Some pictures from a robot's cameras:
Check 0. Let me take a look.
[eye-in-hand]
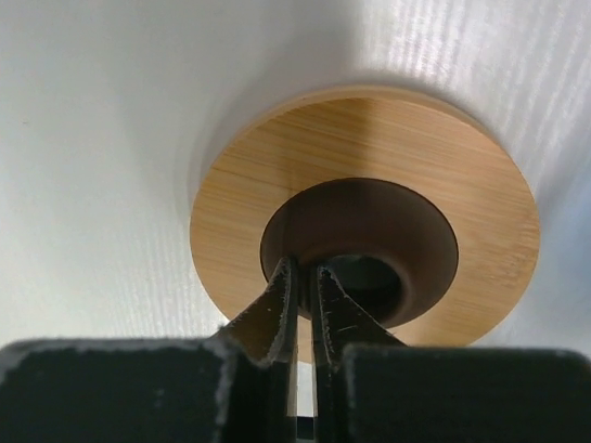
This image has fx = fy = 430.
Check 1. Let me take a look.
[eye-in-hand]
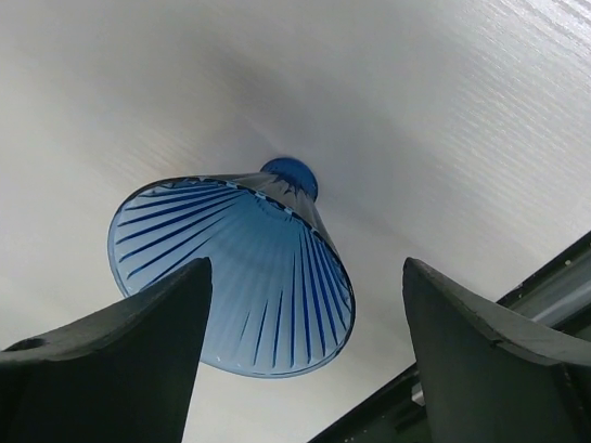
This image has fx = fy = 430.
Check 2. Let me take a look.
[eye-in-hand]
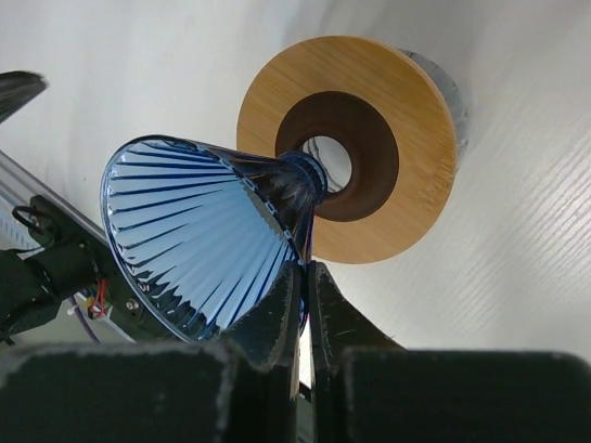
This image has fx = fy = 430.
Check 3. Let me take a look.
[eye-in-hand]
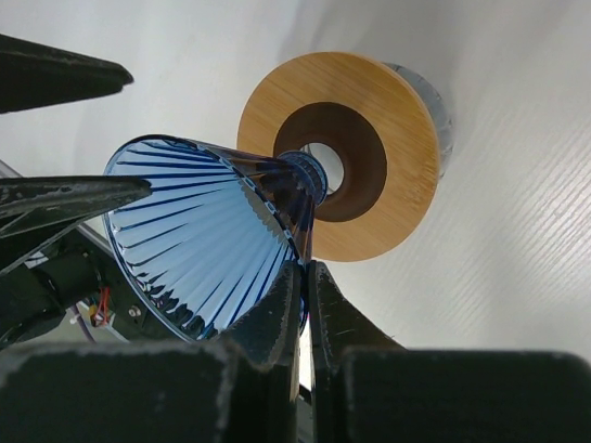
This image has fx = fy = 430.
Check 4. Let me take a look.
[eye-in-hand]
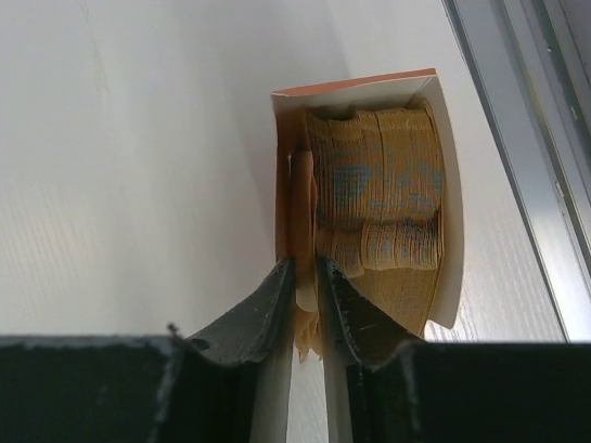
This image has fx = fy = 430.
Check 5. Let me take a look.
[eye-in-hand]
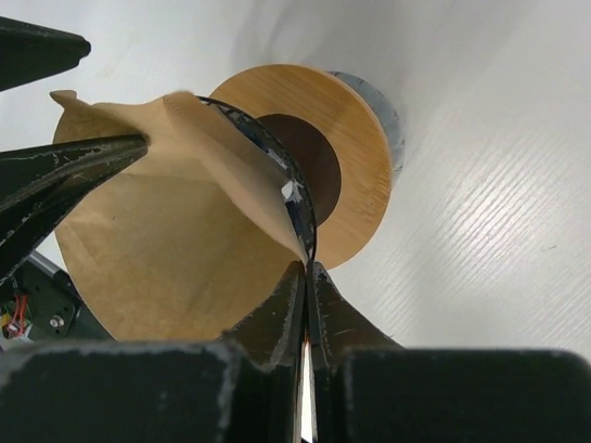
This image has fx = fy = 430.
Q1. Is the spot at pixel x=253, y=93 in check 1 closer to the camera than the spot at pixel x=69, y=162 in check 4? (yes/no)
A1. yes

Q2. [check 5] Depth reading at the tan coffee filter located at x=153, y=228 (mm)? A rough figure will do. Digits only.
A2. 187

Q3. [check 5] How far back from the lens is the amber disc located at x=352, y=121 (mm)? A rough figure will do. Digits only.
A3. 220

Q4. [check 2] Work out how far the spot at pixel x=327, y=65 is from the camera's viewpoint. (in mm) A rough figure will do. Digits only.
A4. 213

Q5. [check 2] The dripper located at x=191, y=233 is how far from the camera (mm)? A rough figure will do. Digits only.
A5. 202

